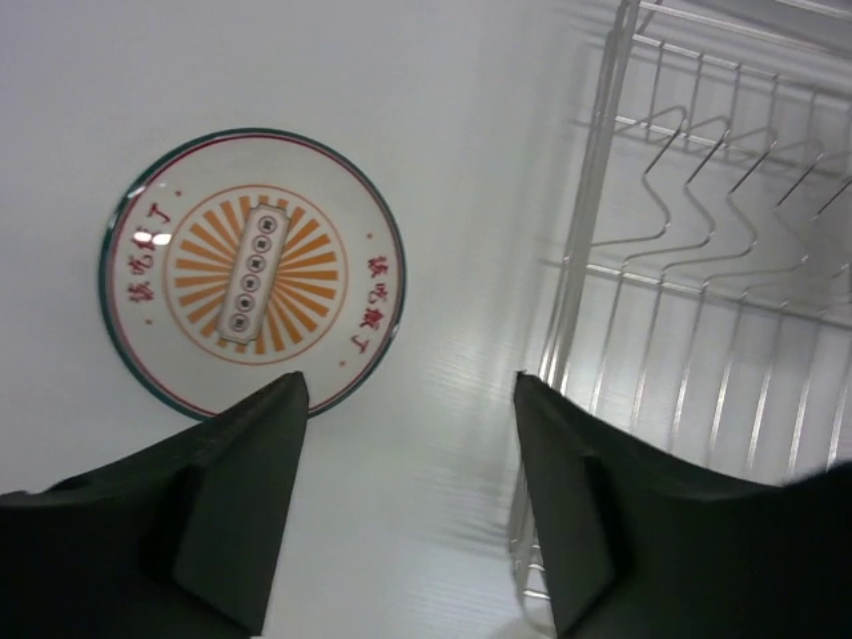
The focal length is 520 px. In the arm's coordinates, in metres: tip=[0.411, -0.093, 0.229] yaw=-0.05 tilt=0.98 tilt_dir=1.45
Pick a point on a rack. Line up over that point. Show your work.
Rack: at (699, 332)
Where the gripper would land: (388, 379)
Offset right in the image: about 0.227 m
Offset up in the image: about 0.031 m
Image right, in the arm's axes = (cos(yaw), sin(yaw)) = (cos(-0.05), sin(-0.05)) = (0.999, -0.050)
Image up, in the arm's axes = (-sin(yaw), cos(yaw)) = (0.050, 0.999)
Move = offset right * image right + offset up * image up = 0.227 * (0.999, -0.050) + 0.031 * (0.050, 0.999) = (0.228, 0.020) m
Target = tip + move = (0.411, -0.093) + (0.228, 0.020) = (0.639, -0.073) m
Distance to move = sqrt(0.228^2 + 0.020^2) = 0.229 m
Lined up before the move (within 0.02 m)? 0.229 >= 0.02, so no
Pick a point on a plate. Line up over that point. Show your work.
Plate: at (253, 260)
Where the gripper would land: (388, 379)
Offset right in the image: about -0.092 m
Offset up in the image: about 0.082 m
Image right, in the arm's axes = (cos(yaw), sin(yaw)) = (cos(-0.05), sin(-0.05)) = (0.999, -0.050)
Image up, in the arm's axes = (-sin(yaw), cos(yaw)) = (0.050, 0.999)
Move = offset right * image right + offset up * image up = -0.092 * (0.999, -0.050) + 0.082 * (0.050, 0.999) = (-0.088, 0.087) m
Target = tip + move = (0.411, -0.093) + (-0.088, 0.087) = (0.323, -0.006) m
Distance to move = sqrt((-0.088)^2 + 0.087^2) = 0.124 m
Lined up before the move (within 0.02 m)? 0.124 >= 0.02, so no
